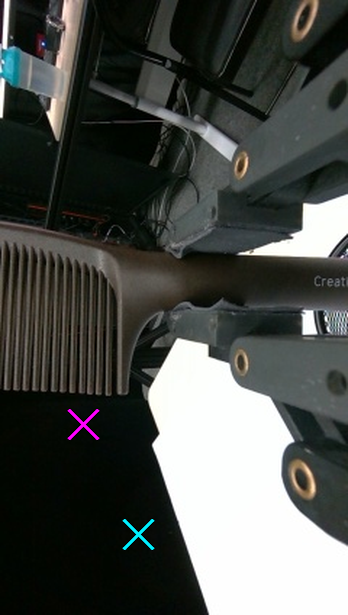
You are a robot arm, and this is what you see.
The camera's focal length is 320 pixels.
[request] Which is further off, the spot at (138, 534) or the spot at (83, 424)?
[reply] the spot at (83, 424)
